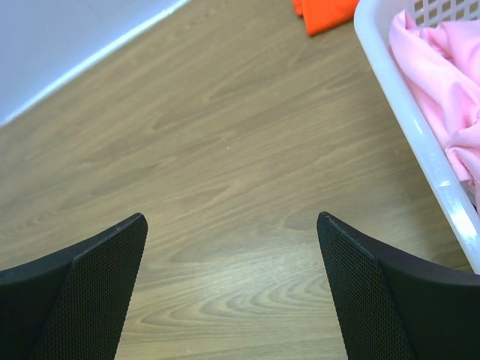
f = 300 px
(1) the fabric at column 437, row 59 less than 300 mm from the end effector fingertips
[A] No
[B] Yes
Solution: B
